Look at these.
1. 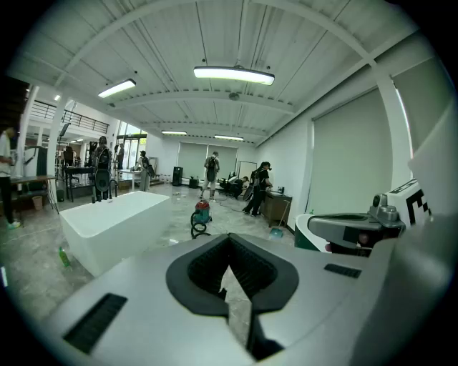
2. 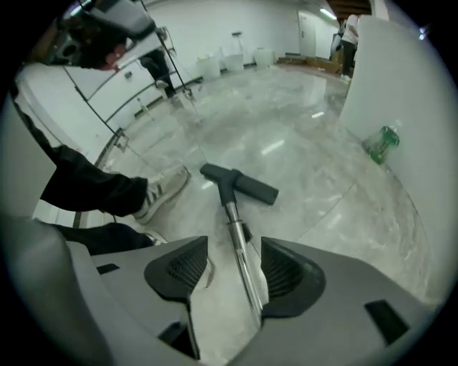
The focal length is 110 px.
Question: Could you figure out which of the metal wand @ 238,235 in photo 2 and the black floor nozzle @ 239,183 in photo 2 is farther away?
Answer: The more distant is the black floor nozzle.

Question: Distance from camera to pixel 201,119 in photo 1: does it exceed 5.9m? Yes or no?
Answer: No.

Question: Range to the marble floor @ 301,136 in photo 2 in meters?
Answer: 0.41m, roughly.

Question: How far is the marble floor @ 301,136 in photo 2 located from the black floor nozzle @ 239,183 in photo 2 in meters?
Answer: Close to 0.37m.

